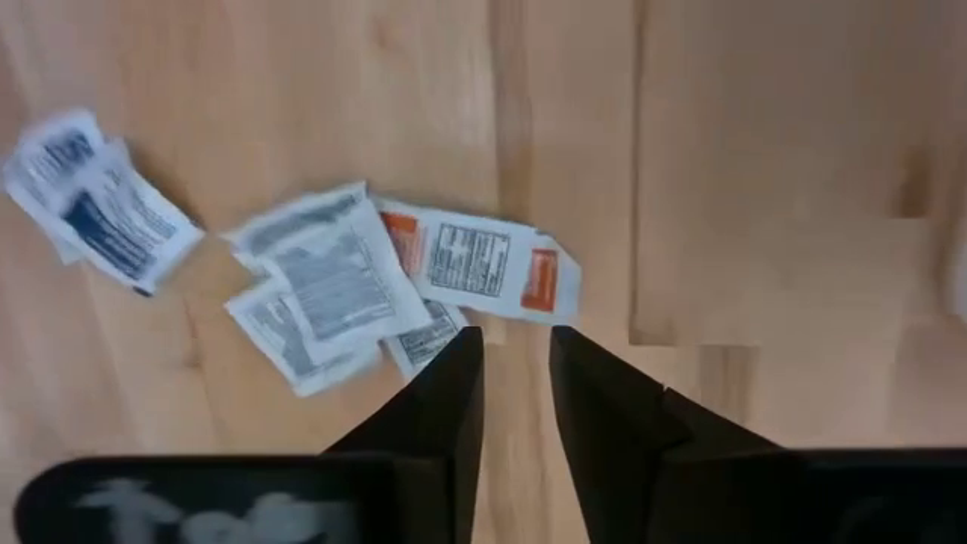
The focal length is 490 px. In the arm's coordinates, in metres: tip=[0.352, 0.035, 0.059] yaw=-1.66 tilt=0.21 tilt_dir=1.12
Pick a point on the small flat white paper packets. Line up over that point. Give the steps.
Small flat white paper packets: at (327, 280)
Where the gripper would land: (548, 271)
Gap right in the image ≈ -0.083 m
Gap up in the image ≈ -0.005 m
Image right, in the arm's axes = (cos(yaw), sin(yaw)) = (cos(-1.66), sin(-1.66)) = (-0.089, -0.996)
Image up, in the arm's axes = (-sin(yaw), cos(yaw)) = (0.996, -0.089)
Move = gap right · image right + gap up · image up = -0.083 · (-0.089, -0.996) + (-0.005) · (0.996, -0.089) = (0.002, 0.083) m
Target = tip + move = (0.352, 0.035) + (0.002, 0.083) = (0.354, 0.118) m
Distance to move = √(0.002² + 0.083²) = 0.083 m
Lined up to begin with (within 0.02 m)? 0.083 ≥ 0.02, so no
